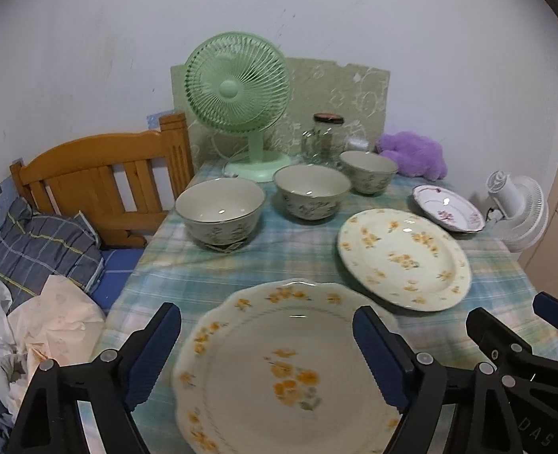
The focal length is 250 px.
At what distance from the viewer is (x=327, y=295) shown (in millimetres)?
248

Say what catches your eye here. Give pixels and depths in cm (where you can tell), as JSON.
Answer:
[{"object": "wooden headboard", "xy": [105, 176], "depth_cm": 66.5}, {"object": "purple plush", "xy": [415, 154], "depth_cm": 57.1}, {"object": "green desk fan", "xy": [238, 92], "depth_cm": 38.3}, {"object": "scalloped yellow-flower plate", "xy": [284, 379], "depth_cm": 19.3}, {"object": "glass jar", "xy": [327, 136]}]

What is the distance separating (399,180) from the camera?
22.71 inches

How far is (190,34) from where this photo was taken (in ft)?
1.523

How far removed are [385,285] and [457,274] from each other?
0.125 meters

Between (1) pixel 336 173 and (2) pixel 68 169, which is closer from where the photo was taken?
(1) pixel 336 173

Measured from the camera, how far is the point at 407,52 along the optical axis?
47.9cm

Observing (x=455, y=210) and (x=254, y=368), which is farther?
(x=455, y=210)

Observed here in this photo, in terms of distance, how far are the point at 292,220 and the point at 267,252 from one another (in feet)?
0.300

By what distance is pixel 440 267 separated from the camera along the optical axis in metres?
0.302

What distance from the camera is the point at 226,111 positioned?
16.22 inches

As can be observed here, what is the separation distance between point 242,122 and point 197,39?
12.98 inches

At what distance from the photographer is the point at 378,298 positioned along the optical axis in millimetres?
278

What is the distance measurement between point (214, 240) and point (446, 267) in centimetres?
33.1

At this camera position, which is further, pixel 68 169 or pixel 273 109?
pixel 68 169

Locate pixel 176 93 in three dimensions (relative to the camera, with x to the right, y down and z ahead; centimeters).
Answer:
(-27.7, -37.2, 56.1)

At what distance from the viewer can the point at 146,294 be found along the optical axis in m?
0.270

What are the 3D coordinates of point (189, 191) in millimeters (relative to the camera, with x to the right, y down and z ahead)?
(-134, -54, 347)
